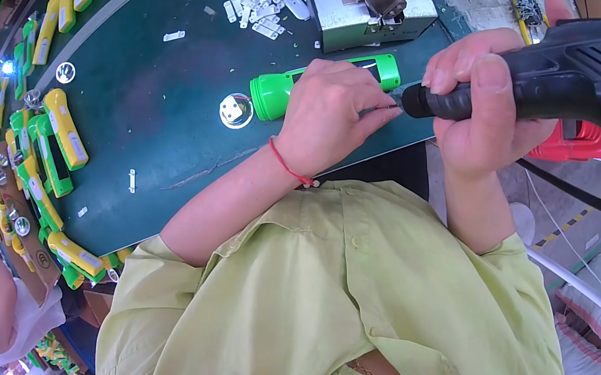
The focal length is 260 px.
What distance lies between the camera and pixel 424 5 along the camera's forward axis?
19.2cm

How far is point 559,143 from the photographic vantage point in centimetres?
64.5

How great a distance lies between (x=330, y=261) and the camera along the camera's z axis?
0.20 m

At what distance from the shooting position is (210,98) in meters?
0.31

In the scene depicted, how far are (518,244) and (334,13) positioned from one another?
31.1 centimetres

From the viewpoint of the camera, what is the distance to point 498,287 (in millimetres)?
175

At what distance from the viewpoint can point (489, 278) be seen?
0.614ft

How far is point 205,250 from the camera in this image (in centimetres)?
23.5

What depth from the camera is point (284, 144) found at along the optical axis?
8.50 inches

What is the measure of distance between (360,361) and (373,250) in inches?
3.63

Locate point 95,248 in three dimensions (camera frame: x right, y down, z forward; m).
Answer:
(-0.419, 0.120, 0.399)

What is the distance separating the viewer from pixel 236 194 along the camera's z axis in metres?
0.22

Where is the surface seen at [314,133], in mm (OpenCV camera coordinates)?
(10, -41, 197)

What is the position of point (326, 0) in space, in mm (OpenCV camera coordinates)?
(21, -178, 203)

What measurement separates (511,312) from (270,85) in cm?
32.4
